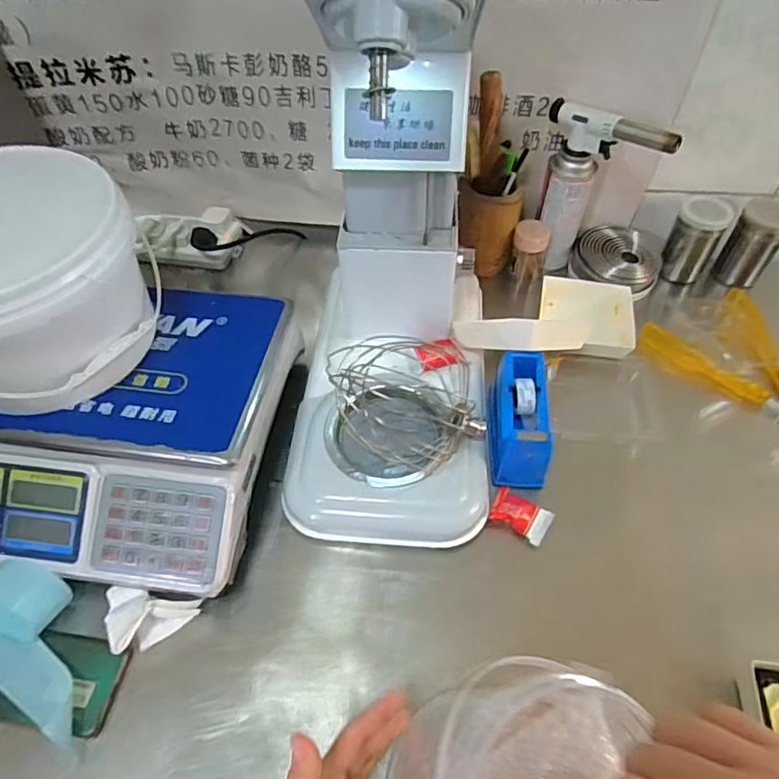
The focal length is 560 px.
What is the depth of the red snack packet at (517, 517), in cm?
59.5
